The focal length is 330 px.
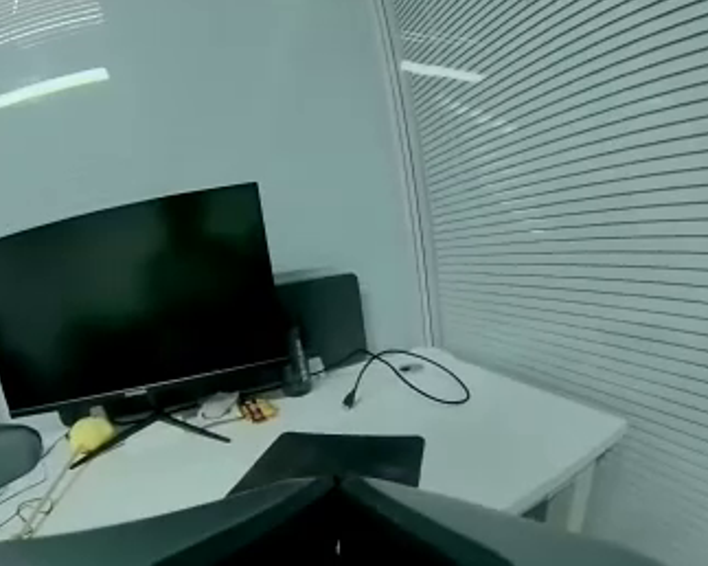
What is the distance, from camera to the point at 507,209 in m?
0.625

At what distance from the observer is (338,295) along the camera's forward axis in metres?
0.758

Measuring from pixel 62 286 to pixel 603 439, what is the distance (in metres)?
0.884

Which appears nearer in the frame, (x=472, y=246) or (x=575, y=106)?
(x=575, y=106)

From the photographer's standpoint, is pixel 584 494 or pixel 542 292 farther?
pixel 542 292

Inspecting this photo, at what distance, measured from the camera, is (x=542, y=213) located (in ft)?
1.795

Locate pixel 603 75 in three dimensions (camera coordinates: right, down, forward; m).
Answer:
(0.364, -0.315, 0.391)

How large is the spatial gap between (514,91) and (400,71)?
40.3 cm

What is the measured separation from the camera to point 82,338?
0.471 m

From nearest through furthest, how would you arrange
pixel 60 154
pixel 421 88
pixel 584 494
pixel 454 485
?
pixel 454 485, pixel 584 494, pixel 60 154, pixel 421 88

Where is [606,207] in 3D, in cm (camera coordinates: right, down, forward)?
(37.9, -12.3, 43.5)

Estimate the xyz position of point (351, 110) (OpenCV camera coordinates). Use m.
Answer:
(-0.004, -0.441, 0.814)

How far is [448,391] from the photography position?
0.591 metres

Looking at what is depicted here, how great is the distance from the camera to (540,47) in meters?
0.476

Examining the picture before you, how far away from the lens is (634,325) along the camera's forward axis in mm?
409

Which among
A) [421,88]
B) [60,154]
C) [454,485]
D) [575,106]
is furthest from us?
[421,88]

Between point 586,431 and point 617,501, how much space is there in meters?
0.213

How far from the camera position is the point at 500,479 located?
13.41 inches

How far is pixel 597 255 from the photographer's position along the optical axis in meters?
0.460

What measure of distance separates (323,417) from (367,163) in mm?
619

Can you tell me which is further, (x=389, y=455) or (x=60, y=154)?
(x=60, y=154)

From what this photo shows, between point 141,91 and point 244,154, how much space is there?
282 mm

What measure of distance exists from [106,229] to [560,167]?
77.0 centimetres
